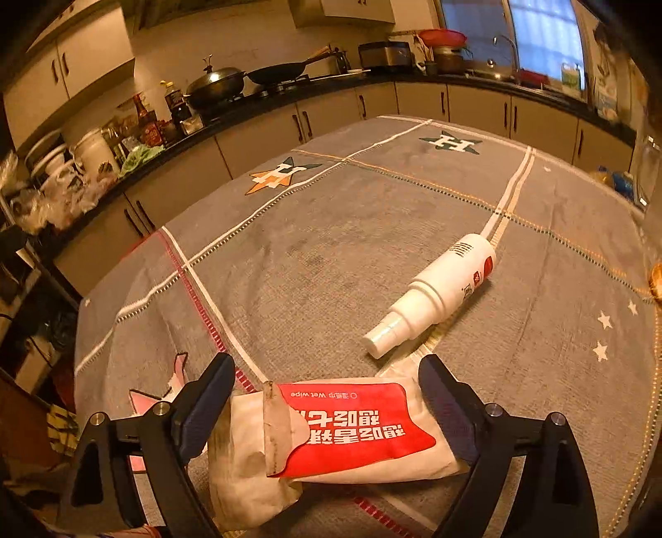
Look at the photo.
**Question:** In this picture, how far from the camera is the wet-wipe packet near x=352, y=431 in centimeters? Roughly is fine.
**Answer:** In camera coordinates, the wet-wipe packet near x=352, y=431 has a depth of 8cm.

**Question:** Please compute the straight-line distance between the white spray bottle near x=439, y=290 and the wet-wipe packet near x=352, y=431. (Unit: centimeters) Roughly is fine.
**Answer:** As the crow flies, the white spray bottle near x=439, y=290 to the wet-wipe packet near x=352, y=431 is 8cm.

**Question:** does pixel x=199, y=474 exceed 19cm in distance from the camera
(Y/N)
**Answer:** N

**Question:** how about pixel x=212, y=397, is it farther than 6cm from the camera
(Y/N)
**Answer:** Y

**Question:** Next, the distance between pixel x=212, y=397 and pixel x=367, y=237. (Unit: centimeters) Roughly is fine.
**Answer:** The direct distance between pixel x=212, y=397 and pixel x=367, y=237 works out to 16cm.

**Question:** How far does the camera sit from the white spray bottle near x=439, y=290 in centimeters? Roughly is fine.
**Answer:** Measured from the camera, the white spray bottle near x=439, y=290 is 12cm away.

